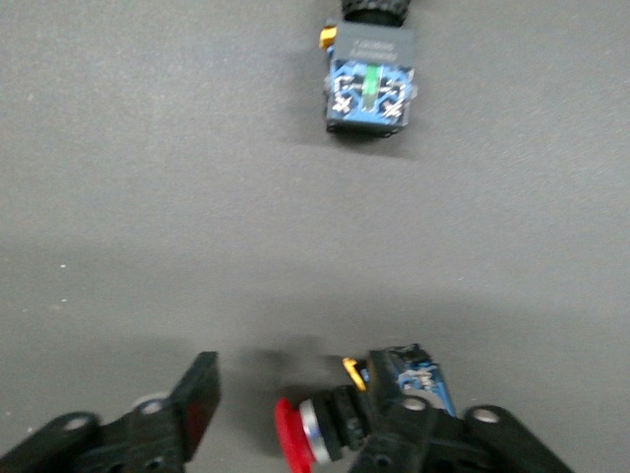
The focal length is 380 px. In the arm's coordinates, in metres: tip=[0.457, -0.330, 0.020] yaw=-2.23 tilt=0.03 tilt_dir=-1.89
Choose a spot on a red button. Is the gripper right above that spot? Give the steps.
Red button: pixel (293, 446)
Going straight down, the gripper lands at: (296, 358)
Offset right in the picture ~ -0.001 m
Offset up in the picture ~ -0.027 m
Picture right, in the arm's axes = (cos(yaw), sin(yaw)) = (cos(-2.23), sin(-2.23)) = (-0.612, -0.790)
Picture up, in the arm's axes = (-sin(yaw), cos(yaw)) = (0.790, -0.612)
Move = offset right * picture right + offset up * picture up = -0.001 * (-0.612, -0.790) + (-0.027) * (0.790, -0.612) = (-0.021, 0.017) m
New position = tip + move = (0.457, -0.330) + (-0.021, 0.017) = (0.436, -0.313) m
Length of the move = sqrt((-0.021)**2 + 0.017**2) = 0.027 m
Lined up (within 0.02 m)? 0.027 >= 0.02, so no
